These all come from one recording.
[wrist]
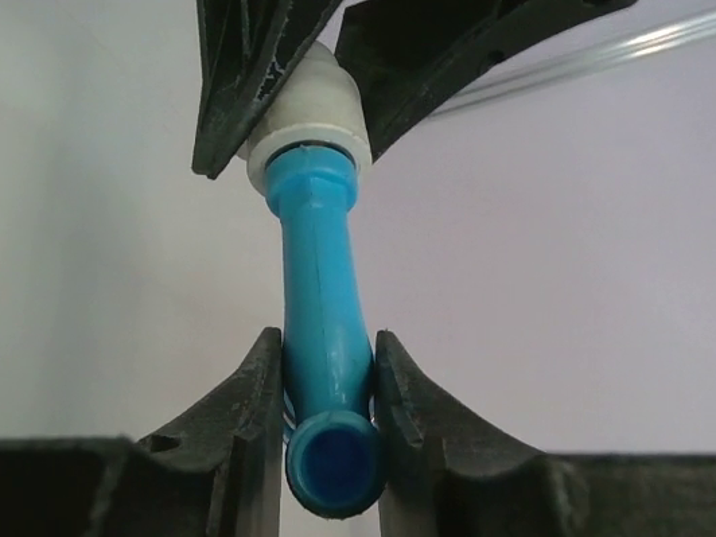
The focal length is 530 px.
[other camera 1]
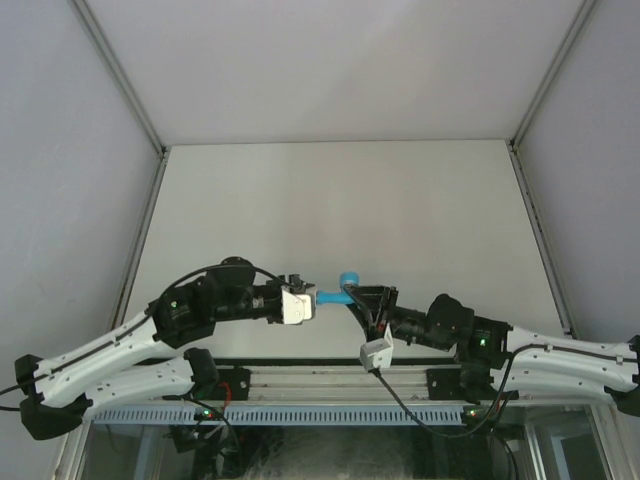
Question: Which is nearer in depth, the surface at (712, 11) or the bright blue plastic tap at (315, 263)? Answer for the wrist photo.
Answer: The bright blue plastic tap at (315, 263).

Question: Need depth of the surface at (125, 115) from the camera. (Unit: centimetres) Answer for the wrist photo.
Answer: 47.1 cm.

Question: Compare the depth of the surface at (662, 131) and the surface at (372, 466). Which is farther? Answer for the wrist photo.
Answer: The surface at (662, 131).

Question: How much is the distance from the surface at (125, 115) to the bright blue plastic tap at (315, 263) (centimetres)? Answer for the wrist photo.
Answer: 41.4 cm.

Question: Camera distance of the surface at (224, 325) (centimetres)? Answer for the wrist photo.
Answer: 54.0 cm.

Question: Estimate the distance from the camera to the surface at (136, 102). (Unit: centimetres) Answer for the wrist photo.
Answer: 48.7 cm.

